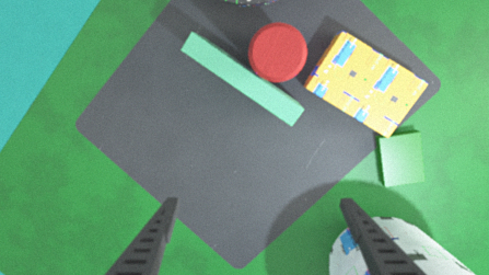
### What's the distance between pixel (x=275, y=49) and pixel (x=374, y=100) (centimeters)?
17.2 cm

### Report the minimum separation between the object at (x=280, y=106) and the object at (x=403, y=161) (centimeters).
11.8 cm

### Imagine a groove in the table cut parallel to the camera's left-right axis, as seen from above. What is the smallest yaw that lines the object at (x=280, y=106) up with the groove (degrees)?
34 deg

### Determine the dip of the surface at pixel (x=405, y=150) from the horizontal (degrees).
0 deg

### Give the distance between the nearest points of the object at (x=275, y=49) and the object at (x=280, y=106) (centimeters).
0.5 cm

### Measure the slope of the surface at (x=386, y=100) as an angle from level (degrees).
0 deg

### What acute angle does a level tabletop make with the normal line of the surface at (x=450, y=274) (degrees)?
3 deg

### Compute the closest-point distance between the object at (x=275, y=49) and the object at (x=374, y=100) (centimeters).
2.8 cm

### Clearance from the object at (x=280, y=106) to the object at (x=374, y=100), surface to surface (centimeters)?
2.2 cm

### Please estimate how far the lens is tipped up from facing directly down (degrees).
15 deg

